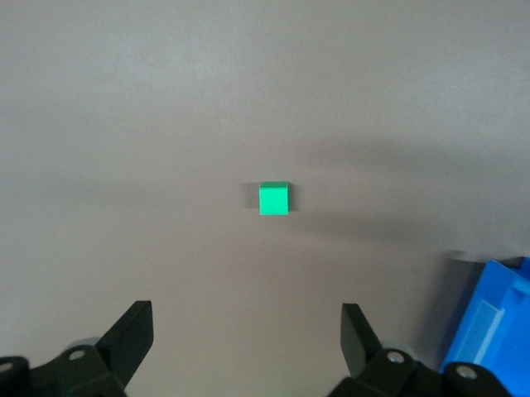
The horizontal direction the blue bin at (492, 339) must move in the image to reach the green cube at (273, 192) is left.
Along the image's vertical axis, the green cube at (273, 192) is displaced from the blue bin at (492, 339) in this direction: up.
